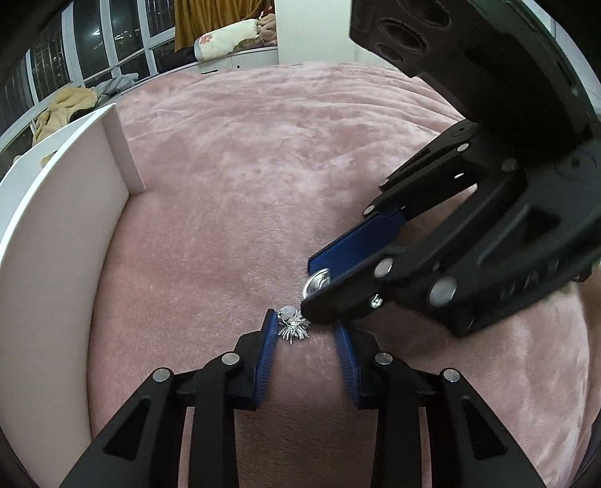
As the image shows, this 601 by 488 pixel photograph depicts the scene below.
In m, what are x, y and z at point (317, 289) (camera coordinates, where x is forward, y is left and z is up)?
(0.115, -0.007, -0.016)

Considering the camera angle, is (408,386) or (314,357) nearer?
(408,386)

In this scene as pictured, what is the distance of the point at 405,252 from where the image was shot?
7.0cm

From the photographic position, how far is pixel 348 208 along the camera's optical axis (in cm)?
15.4

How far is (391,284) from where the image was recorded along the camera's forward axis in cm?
6.7

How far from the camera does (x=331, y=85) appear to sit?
328 mm

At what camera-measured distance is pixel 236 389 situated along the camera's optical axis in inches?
2.51

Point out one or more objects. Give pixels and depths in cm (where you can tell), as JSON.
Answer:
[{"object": "small silver tassel charm", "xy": [294, 329], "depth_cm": 11.2}, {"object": "pink plush cloth", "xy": [262, 169], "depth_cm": 18.1}, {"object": "short divider", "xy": [124, 149], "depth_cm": 14.1}, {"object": "low white wall", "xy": [56, 244]}, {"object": "round silver disc", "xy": [317, 283]}]

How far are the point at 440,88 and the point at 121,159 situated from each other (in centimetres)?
24.3

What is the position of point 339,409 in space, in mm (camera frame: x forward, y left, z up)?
(89, -17, -70)

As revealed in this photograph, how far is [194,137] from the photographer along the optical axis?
226mm

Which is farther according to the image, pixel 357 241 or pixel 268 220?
pixel 268 220

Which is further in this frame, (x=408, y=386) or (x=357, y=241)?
(x=357, y=241)

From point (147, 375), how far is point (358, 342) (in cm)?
11.3

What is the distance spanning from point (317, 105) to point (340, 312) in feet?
0.956

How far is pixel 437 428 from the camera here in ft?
0.164

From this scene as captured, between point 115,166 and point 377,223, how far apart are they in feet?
0.710

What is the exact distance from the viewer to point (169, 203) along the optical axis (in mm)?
161
